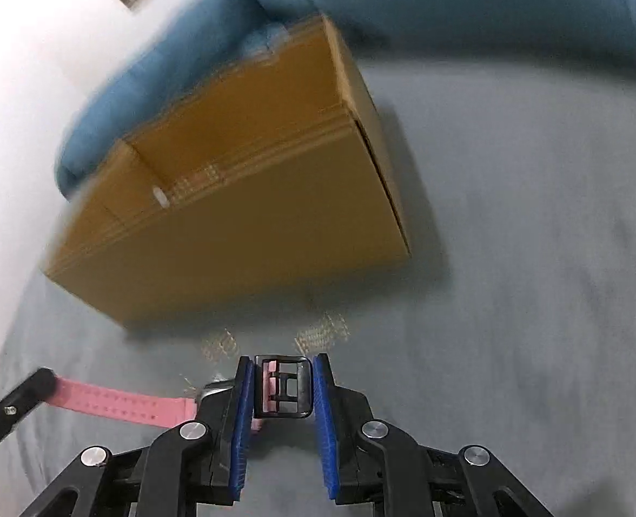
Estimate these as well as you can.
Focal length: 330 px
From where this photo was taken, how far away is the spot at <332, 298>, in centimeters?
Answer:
~22.7 centimeters
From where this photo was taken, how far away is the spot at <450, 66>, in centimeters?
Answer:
~34.1 centimeters
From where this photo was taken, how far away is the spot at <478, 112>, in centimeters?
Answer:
~27.7 centimeters
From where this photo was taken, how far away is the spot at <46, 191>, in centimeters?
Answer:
~128.0 centimeters
